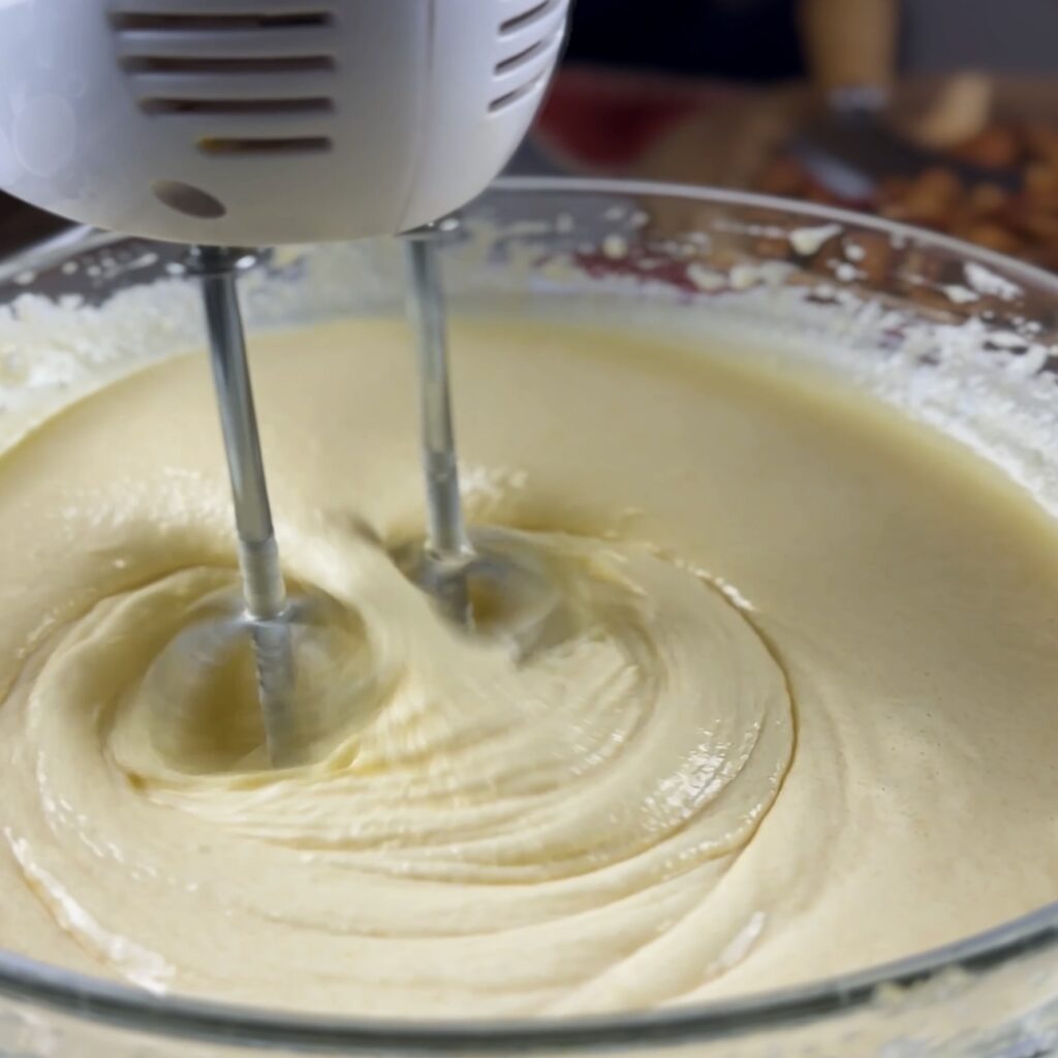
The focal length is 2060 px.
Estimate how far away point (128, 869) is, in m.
0.45
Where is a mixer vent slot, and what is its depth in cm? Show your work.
Location: (216, 21)
Edge pixels: (111, 21), (331, 19)
Size in pixels = sqrt((331 - 111)**2 + (21 - 19)**2) = 220 px
True size ~ 4.0 cm
Distance = focal length * true size / size in pixels = 2060 * 4.0 / 220 = 37.5 cm
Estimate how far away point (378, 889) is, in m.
0.45
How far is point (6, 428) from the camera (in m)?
0.63
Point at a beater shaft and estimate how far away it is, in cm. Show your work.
Location: (250, 496)
Edge pixels: (212, 247), (283, 754)
Size in pixels = sqrt((283 - 212)**2 + (754 - 247)**2) = 512 px
True size ~ 11.9 cm
Distance = focal length * true size / size in pixels = 2060 * 11.9 / 512 = 47.9 cm
